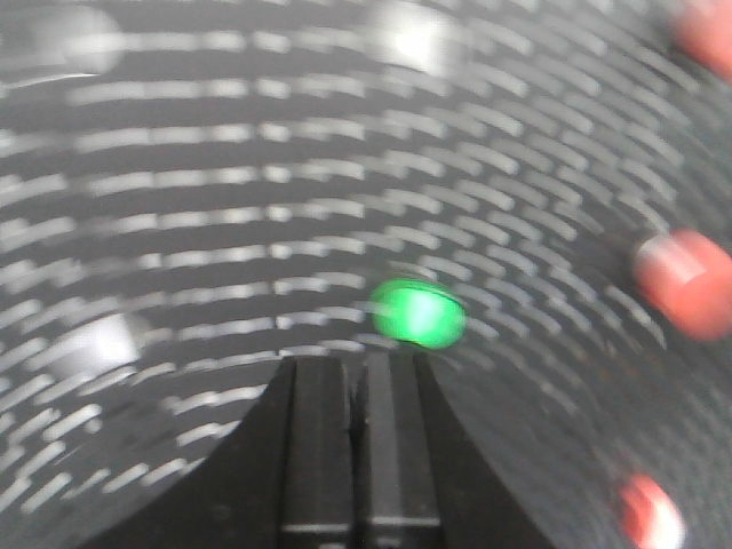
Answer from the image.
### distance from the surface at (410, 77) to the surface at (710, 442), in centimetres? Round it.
29 centimetres

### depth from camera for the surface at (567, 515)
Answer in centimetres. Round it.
33 centimetres

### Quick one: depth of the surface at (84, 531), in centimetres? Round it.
26 centimetres

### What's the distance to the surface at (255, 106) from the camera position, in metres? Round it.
0.22 metres

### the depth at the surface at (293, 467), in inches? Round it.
3 inches

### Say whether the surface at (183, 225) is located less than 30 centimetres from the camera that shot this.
Yes

